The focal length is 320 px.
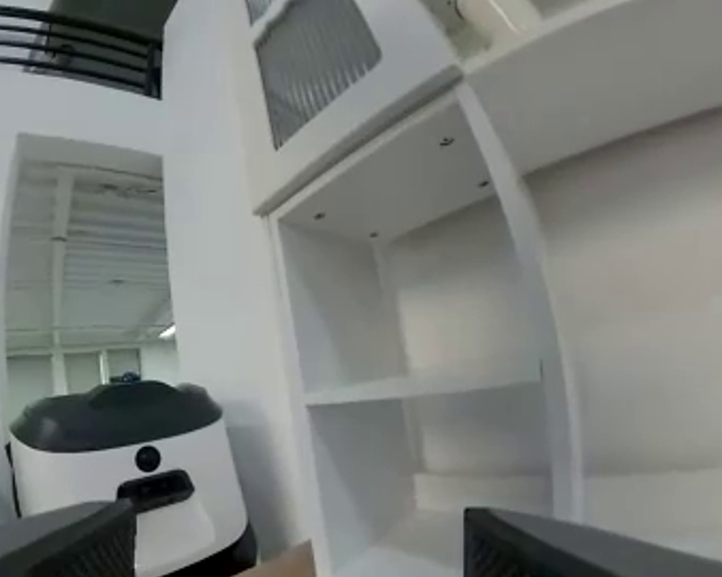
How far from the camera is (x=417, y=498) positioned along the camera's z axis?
484 mm

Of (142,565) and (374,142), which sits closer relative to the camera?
(374,142)

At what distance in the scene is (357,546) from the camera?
1.150 ft

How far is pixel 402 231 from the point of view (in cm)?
54.4

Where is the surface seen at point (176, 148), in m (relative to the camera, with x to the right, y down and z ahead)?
(-0.888, -0.745, 1.444)

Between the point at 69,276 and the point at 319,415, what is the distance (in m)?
3.845

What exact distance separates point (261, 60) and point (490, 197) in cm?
40.3

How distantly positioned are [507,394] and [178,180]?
158.0 centimetres

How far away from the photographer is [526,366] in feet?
0.755

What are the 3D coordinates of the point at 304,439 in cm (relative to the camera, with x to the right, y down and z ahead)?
(-6.4, 17.9, 35.2)

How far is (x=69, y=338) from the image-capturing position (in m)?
3.886

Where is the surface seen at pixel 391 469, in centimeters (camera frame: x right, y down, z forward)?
(5.7, 27.6, 45.4)

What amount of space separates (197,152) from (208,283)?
1.949ft

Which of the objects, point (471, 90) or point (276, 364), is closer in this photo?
point (471, 90)

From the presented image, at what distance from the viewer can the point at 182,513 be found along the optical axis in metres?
0.489

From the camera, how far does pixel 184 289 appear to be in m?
1.260

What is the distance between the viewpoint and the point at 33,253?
1.996 m

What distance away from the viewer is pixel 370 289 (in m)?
0.543

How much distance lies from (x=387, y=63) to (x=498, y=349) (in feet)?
1.311

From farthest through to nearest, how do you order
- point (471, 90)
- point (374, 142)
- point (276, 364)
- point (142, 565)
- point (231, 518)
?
point (276, 364)
point (231, 518)
point (142, 565)
point (374, 142)
point (471, 90)

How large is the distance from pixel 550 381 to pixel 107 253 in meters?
3.524

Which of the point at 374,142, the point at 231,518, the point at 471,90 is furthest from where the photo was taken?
the point at 231,518

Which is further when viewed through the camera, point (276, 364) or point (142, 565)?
point (276, 364)
